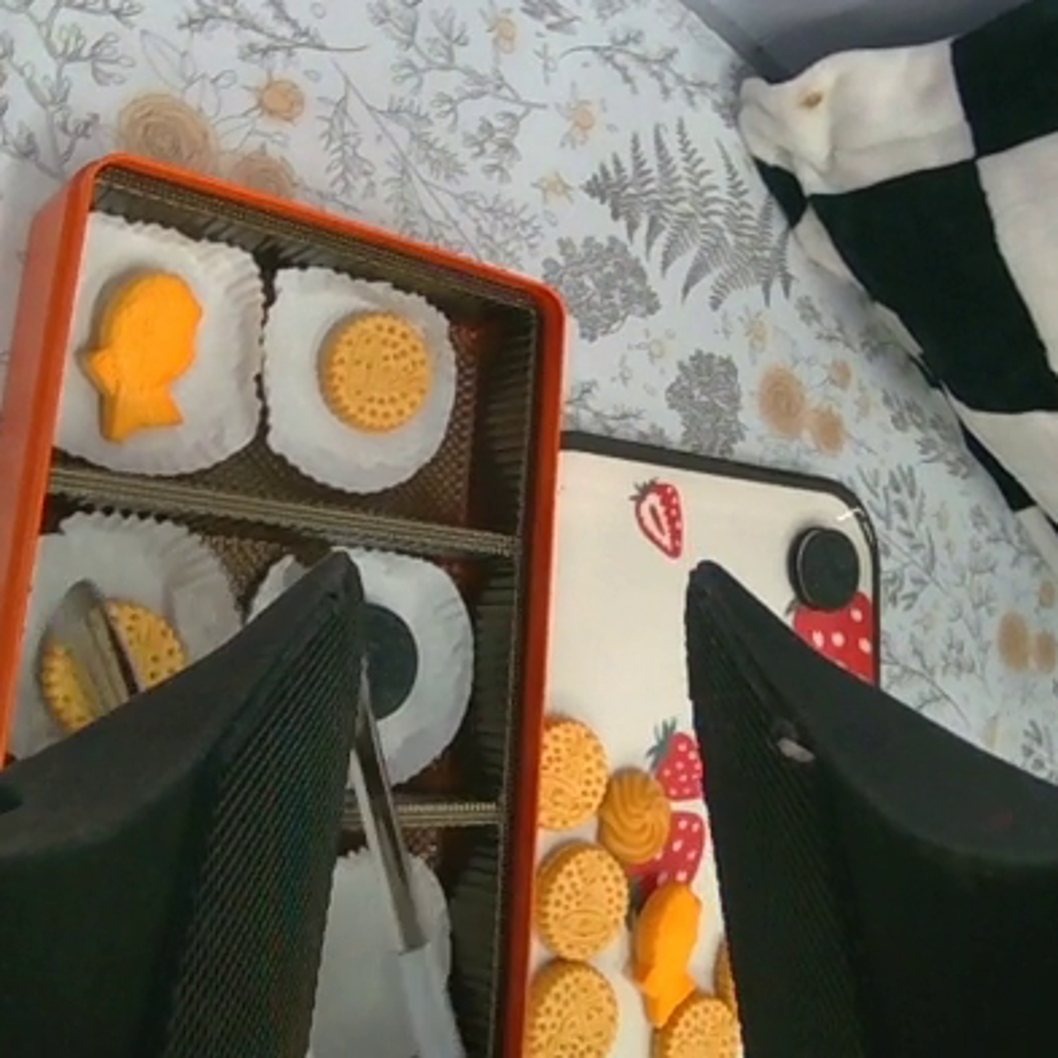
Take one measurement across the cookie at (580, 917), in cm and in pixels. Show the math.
True span ≈ 5.0 cm
Opposite edges: (580, 841), (580, 959)
Span in the image = 959 − 841 = 118 px
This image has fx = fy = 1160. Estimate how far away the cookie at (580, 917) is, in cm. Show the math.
Depth = focal length × true span / span in the image = 1160 × 5.0 / 118 = 49.2 cm
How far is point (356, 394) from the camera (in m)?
0.465
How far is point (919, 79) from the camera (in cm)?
60.2
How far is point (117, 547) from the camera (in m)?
0.386
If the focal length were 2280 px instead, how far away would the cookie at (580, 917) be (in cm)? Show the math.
Depth = focal length × true span / span in the image = 2280 × 5.0 / 118 = 96.6 cm
